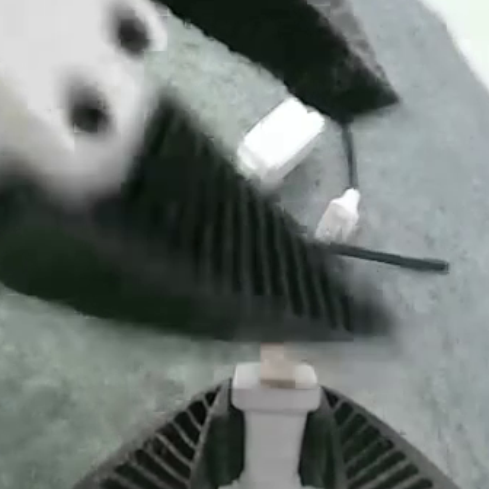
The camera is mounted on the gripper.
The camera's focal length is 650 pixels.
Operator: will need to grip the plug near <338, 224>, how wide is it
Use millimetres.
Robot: Approximately 16 mm.
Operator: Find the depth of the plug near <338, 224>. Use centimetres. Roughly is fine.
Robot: Approximately 30 cm.
